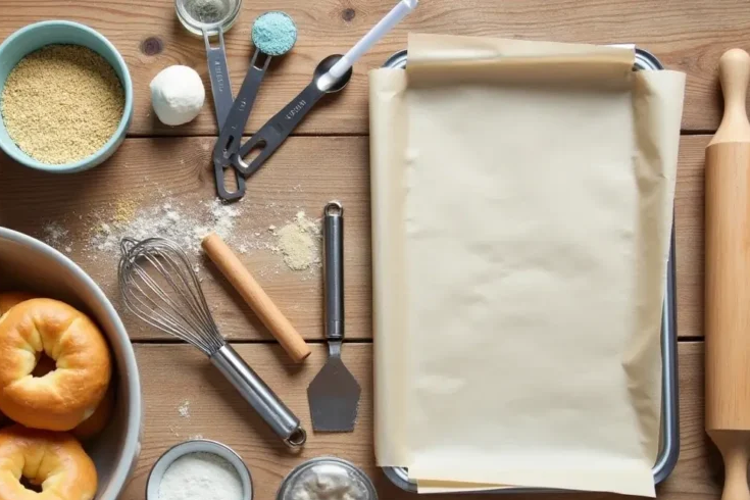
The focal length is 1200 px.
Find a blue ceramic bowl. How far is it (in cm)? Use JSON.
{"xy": [19, 52], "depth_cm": 103.8}
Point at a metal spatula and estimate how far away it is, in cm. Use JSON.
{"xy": [334, 376], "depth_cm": 105.6}
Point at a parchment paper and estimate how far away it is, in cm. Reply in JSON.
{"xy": [520, 264], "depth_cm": 106.2}
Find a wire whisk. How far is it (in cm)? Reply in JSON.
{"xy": [194, 322], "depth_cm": 106.3}
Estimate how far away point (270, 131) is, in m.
1.065
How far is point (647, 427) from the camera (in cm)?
104.9
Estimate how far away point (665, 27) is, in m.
1.080
